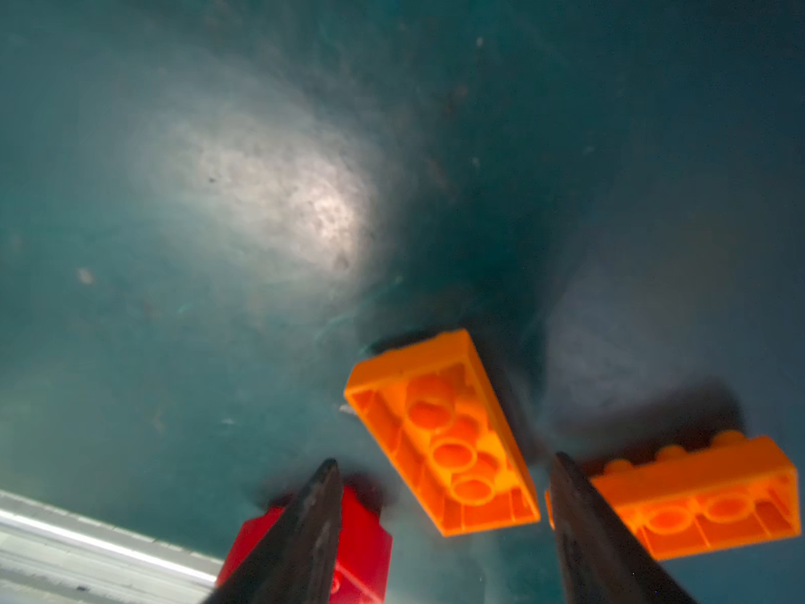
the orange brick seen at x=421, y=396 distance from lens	9 centimeters.
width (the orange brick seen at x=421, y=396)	3 centimeters.
